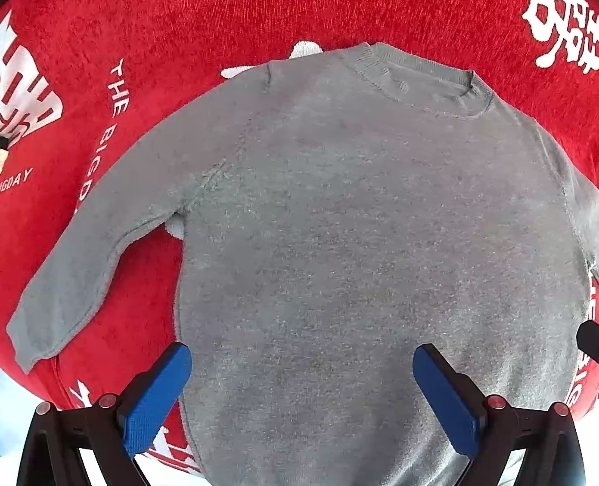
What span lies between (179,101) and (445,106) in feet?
0.93

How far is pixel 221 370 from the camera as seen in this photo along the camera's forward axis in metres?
0.17

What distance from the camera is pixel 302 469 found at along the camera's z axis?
15.5 cm

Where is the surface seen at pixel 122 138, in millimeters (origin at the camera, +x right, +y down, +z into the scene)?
(-206, -128, 241)

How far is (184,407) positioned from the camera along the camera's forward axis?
166mm

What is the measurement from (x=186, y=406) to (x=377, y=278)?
0.18m

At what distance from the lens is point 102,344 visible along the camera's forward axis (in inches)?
7.53

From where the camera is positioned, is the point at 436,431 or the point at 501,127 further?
the point at 501,127

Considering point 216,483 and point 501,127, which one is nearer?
point 216,483

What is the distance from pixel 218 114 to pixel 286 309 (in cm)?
18.3

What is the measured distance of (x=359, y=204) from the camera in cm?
19.0

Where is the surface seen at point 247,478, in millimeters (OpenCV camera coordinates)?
(-45, 201, 155)

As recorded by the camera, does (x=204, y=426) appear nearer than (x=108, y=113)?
Yes

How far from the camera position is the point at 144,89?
253 mm

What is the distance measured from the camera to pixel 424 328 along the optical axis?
6.84 inches

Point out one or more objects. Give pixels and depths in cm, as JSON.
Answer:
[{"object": "ribbed collar", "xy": [423, 82], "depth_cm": 22.0}, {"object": "grey knitted crew-neck sweater", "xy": [363, 254], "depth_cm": 18.3}]

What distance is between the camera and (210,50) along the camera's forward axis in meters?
0.23

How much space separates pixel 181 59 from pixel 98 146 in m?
0.15
